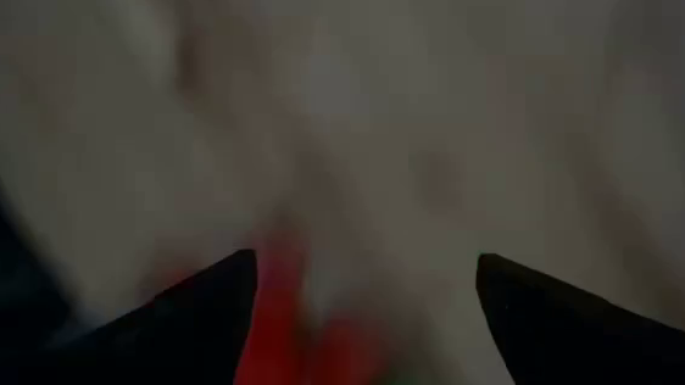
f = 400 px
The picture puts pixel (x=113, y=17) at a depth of 242 mm.
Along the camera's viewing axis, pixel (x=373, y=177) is 252 mm out.
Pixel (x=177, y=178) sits 259 mm from the camera.
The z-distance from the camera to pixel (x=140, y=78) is 250 mm.
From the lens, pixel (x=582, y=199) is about 247 mm away.
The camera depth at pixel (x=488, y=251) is 255 mm.
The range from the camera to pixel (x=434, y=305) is 263 mm.
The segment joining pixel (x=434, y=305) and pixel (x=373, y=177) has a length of 95 mm.
